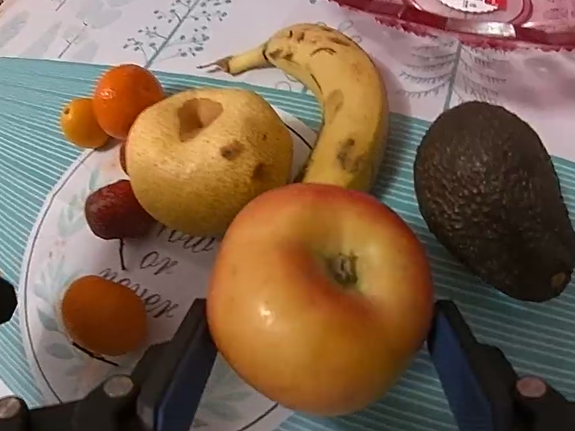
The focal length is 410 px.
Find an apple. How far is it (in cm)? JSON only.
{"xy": [319, 292], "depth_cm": 8.9}
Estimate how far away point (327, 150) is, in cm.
17.1
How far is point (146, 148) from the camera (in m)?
0.15
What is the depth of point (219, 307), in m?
0.10
